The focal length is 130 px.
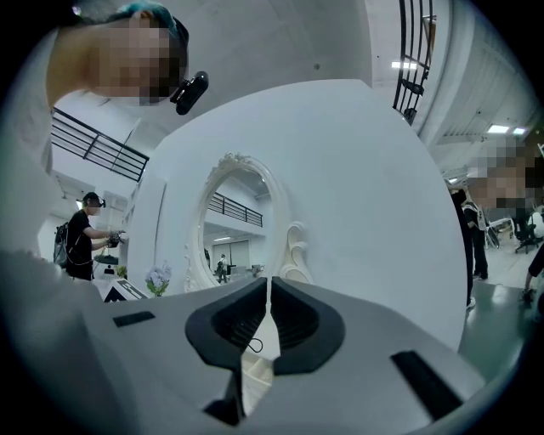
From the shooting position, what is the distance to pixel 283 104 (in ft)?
2.07

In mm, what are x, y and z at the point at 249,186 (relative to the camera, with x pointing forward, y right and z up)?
(584, -108, 135)

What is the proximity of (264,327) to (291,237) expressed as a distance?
31.5 centimetres

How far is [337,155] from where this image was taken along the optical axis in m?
0.42

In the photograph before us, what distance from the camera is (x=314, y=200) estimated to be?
408 millimetres

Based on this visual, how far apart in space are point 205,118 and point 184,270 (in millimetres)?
1522

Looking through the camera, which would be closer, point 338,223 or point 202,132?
point 338,223

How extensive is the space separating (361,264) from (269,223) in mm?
337

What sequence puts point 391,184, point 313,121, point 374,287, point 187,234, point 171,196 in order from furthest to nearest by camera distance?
point 171,196 → point 187,234 → point 313,121 → point 391,184 → point 374,287

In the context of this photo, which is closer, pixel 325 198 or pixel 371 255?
pixel 371 255

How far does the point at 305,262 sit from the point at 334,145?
44.4cm

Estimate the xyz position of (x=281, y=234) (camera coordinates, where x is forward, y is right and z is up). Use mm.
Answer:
(399, 28, -59)

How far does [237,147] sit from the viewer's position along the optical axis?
2.206 ft

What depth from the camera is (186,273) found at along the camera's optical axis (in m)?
0.57

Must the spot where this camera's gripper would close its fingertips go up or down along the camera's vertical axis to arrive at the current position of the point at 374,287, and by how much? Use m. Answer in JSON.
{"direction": "down", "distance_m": 0.149}

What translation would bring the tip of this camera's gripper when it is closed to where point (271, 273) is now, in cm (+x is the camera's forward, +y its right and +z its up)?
(26.9, 0.3, -12.8)

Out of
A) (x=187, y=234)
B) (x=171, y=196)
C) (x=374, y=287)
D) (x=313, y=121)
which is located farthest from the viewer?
(x=171, y=196)

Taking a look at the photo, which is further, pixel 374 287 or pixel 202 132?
pixel 202 132

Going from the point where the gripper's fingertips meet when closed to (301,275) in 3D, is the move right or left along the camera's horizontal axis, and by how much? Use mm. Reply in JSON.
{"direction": "right", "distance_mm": 90}

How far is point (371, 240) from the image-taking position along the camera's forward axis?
313mm

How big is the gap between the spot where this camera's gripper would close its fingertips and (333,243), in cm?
30.9

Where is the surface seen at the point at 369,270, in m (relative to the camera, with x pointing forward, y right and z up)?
(0.294, 0.271, -0.155)

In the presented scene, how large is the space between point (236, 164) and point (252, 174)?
96mm

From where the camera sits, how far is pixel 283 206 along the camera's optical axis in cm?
42.1

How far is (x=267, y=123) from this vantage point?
24.71 inches

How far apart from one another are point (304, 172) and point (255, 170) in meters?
0.21

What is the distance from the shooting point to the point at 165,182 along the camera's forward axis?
1.10 m
